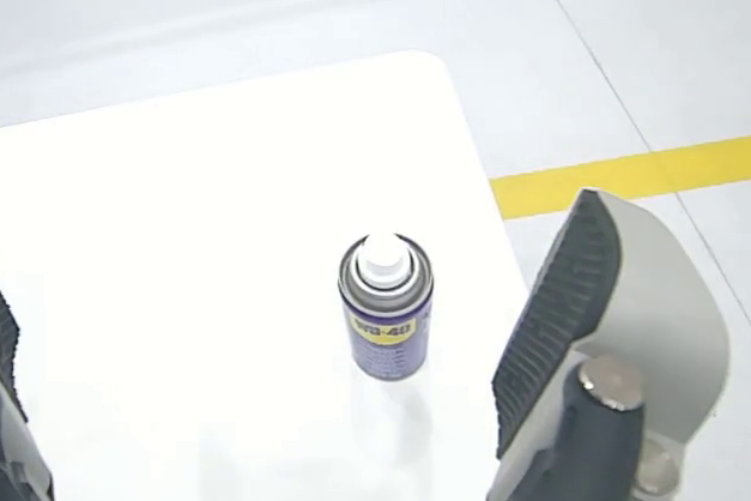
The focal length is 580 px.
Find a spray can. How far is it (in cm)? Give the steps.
Pixel: (385, 308)
Opposite edges: (343, 307), (431, 307)
Size in pixels = 431 - 343 = 88 px
Real size ≈ 4.1 cm
Distance = focal length × real size / size in pixels = 580 × 4.1 / 88 = 27.0 cm
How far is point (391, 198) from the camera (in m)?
0.39
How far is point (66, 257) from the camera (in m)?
0.41
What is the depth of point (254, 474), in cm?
31.5
